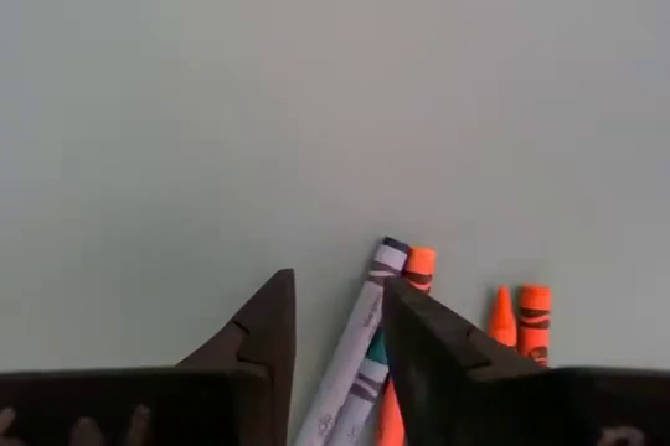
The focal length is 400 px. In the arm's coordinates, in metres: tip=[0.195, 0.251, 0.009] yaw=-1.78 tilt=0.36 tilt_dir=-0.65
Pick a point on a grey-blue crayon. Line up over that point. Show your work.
Grey-blue crayon: pixel (364, 325)
Going straight down, the gripper lands at: (335, 287)
Error right in the picture: about 0.008 m
Error up in the picture: about -0.012 m
Picture right, in the arm's axes = (cos(yaw), sin(yaw)) = (cos(-1.78), sin(-1.78)) = (-0.208, -0.978)
Picture up, in the arm's axes = (-sin(yaw), cos(yaw)) = (0.978, -0.208)
Move = error right * picture right + error up * picture up = 0.008 * (-0.208, -0.978) + (-0.012) * (0.978, -0.208) = (-0.013, -0.005) m
Target = tip + move = (0.195, 0.251) + (-0.013, -0.005) = (0.182, 0.246) m
Distance to move = sqrt((-0.013)^2 + (-0.005)^2) = 0.014 m
Lined up already (within 0.02 m)? 0.014 < 0.02, so yes
